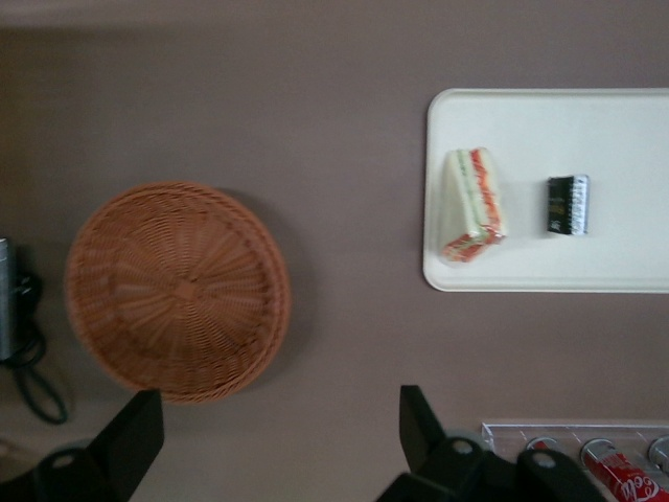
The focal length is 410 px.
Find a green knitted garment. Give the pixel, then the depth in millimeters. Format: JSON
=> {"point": null, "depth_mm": null}
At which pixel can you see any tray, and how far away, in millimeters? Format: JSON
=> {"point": [627, 136], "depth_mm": 530}
